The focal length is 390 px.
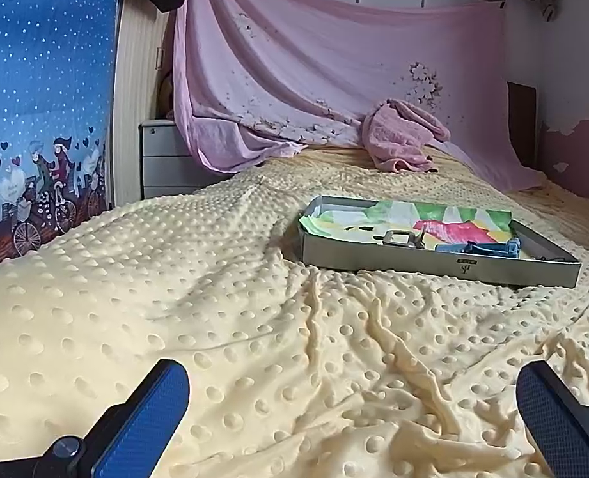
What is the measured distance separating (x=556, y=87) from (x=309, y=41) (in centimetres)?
126.6

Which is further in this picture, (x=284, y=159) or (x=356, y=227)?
(x=284, y=159)

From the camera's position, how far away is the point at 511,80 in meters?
1.727

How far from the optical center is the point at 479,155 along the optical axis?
5.521ft

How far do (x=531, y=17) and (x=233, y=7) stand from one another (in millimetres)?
1570

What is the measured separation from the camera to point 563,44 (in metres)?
1.454

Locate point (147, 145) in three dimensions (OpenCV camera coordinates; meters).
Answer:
(-0.621, -0.387, 1.535)

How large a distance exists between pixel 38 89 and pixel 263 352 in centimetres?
94.3

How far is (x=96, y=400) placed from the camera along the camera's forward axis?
0.471ft

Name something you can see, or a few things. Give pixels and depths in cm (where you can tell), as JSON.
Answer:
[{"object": "yellow dotted blanket", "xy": [295, 413], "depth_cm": 21.9}, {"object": "shallow grey metal tray", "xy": [439, 264], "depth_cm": 40.2}, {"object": "pink towel", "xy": [401, 135], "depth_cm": 139.5}, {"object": "blue watch", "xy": [486, 249]}]

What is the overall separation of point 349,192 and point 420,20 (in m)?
1.394

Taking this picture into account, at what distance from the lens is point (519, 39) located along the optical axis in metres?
1.663

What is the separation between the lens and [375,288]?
35.1cm

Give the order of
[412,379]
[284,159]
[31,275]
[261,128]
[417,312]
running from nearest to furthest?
[31,275]
[412,379]
[417,312]
[284,159]
[261,128]

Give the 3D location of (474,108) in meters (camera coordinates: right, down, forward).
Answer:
(0.871, -0.662, 1.735)

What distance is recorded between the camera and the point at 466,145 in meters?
1.744

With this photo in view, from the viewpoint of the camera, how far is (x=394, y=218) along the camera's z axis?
626 mm

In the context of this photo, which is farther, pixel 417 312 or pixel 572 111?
pixel 572 111
